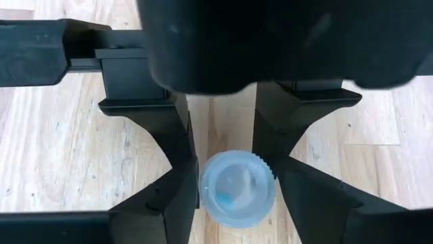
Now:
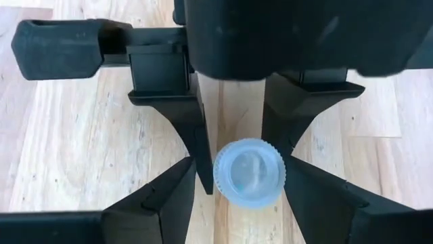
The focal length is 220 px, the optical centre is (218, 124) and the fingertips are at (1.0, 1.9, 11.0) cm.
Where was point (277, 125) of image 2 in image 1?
[269, 134]
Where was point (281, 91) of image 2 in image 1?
[273, 98]
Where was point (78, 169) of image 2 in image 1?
[58, 182]
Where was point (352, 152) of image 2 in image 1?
[350, 160]
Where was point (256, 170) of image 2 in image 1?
[244, 184]
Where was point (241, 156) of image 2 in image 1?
[227, 169]
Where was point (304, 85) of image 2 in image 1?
[297, 93]
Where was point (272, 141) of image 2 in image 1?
[263, 151]
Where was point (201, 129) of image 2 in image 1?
[184, 140]
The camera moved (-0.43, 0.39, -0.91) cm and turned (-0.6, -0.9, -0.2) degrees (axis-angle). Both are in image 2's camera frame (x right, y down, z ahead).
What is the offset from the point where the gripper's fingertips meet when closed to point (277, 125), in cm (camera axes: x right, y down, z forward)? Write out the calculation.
In image 1: (269, 134)
Lens distortion: small
With the camera's turn undone = (269, 134) rotated by (0.6, 0.9, 0.2) degrees = (273, 132)
Parallax in y = 132 - 125 = 7 px, too small to triangulate
Depth by eye ≈ 12.4 cm
Right of the camera = (x - centre x) · depth / focal length = (277 - 218) · 12.4 / 220 = 3.3 cm
Down from the camera = (y - centre y) · depth / focal length = (125 - 124) · 12.4 / 220 = 0.1 cm
From the fingertips = (right, down, depth) - fingertips = (3.3, 0.1, 12.4) - (1.0, 1.9, 11.0) = (2.3, -1.8, 1.4) cm
Between the fingers? no
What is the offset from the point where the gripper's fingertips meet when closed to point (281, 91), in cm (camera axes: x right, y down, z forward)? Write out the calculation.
In image 1: (273, 98)
Lens distortion: small
With the camera's turn undone = (273, 98) rotated by (0.6, 0.9, 0.2) degrees = (277, 96)
Parallax in y = 96 - 91 = 5 px, too small to triangulate
Depth by eye ≈ 11.9 cm
Right of the camera = (x - centre x) · depth / focal length = (281 - 218) · 11.9 / 220 = 3.4 cm
Down from the camera = (y - centre y) · depth / focal length = (91 - 124) · 11.9 / 220 = -1.8 cm
From the fingertips = (right, down, depth) - fingertips = (3.4, -1.8, 11.9) - (1.0, 1.9, 11.0) = (2.4, -3.7, 0.9) cm
Between the fingers? no
